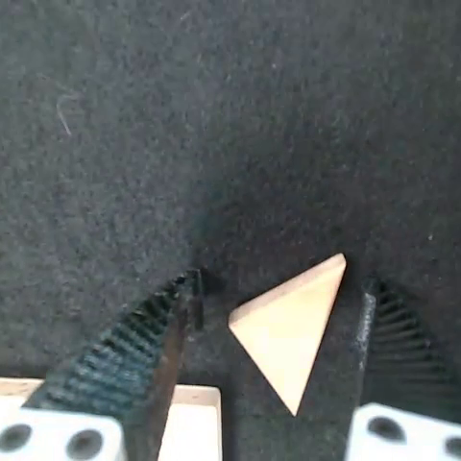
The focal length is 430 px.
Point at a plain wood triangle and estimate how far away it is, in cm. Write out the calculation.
Pixel: (288, 322)
Edges: (237, 307), (322, 336)
Span in pixels = sqrt((322 - 237)**2 + (336 - 307)**2) = 90 px
Physical span ~ 2.5 cm
Depth = focal length * physical span / span in pixels = 430 * 2.5 / 90 = 11.9 cm
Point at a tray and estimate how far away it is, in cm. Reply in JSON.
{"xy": [202, 410], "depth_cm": 13.5}
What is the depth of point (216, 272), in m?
0.121
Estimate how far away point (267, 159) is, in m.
0.109
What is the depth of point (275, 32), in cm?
9.9
